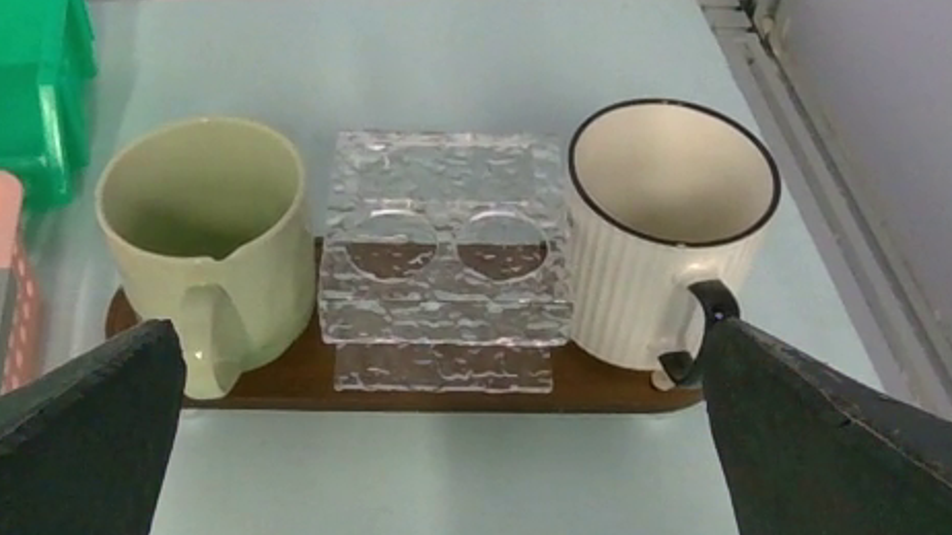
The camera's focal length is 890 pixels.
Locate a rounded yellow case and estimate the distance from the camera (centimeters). Not in frame.
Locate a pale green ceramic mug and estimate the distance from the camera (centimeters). (x=205, y=233), 42.8 cm
